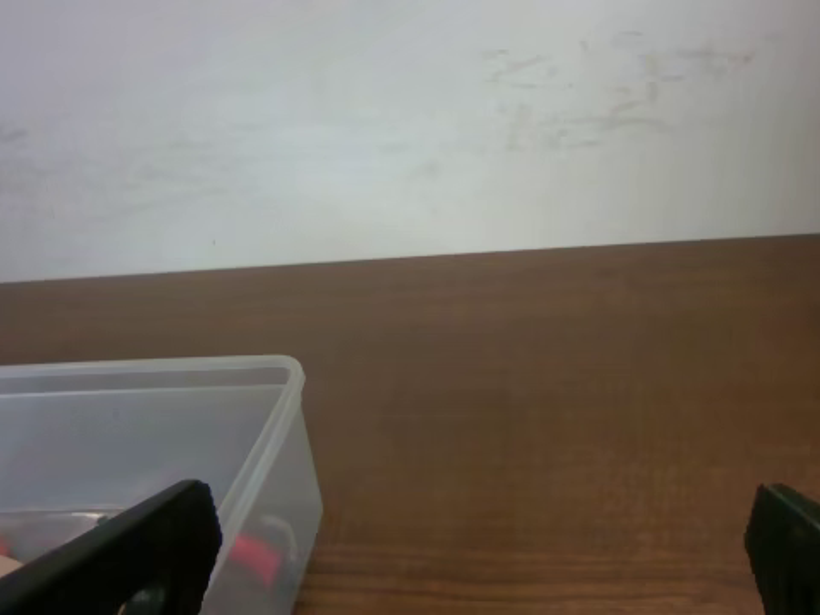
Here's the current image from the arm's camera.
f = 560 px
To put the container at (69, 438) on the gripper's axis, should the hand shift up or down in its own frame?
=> down
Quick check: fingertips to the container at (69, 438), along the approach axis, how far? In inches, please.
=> 7.0
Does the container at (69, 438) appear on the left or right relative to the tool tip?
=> left
